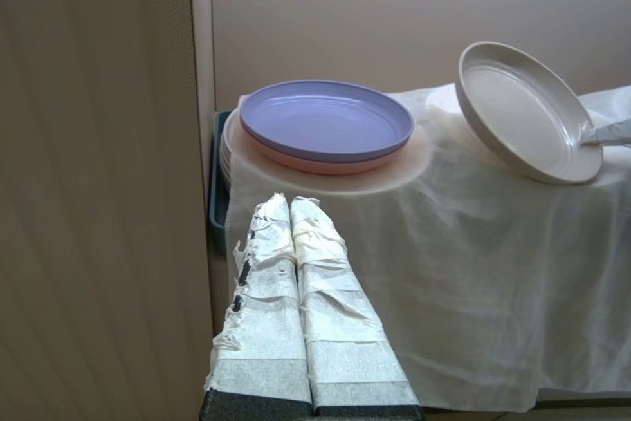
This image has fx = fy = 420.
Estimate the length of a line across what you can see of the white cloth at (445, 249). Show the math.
Real size ≈ 36.1 cm
Edges: (445, 114), (445, 407)
Apparent size = 407 - 114 = 293 px
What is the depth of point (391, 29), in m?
0.655
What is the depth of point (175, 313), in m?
0.477
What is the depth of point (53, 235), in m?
0.393
